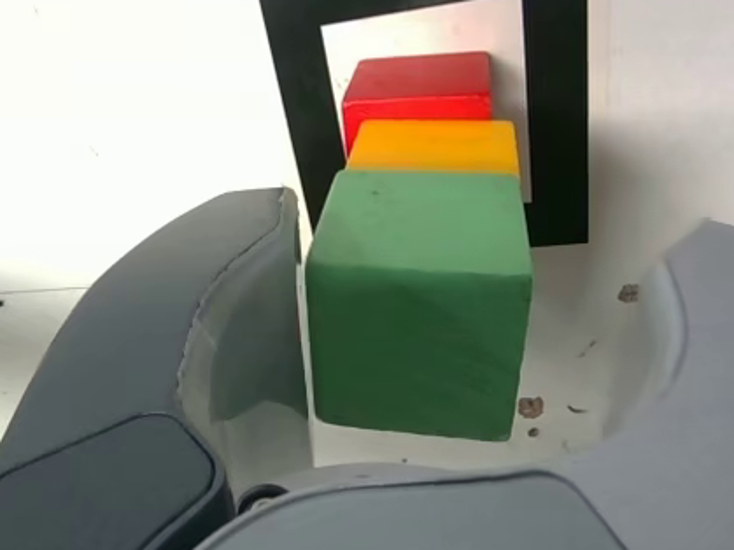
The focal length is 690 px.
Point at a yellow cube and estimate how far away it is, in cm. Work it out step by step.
Pixel: (389, 144)
Endpoints: (355, 142), (516, 149)
Size in pixels = √((516 - 355)² + (149 - 142)²) = 161 px
Physical size ≈ 3.8 cm
Depth = focal length × physical size / size in pixels = 690 × 3.8 / 161 = 16.3 cm
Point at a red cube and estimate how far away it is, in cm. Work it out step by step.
Pixel: (444, 86)
Endpoints: (341, 107), (490, 94)
Size in pixels = √((490 - 341)² + (107 - 94)²) = 150 px
Physical size ≈ 4.0 cm
Depth = focal length × physical size / size in pixels = 690 × 4.0 / 150 = 18.4 cm
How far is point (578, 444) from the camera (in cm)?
28.8
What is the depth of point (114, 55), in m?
0.239
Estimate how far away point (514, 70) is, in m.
0.213
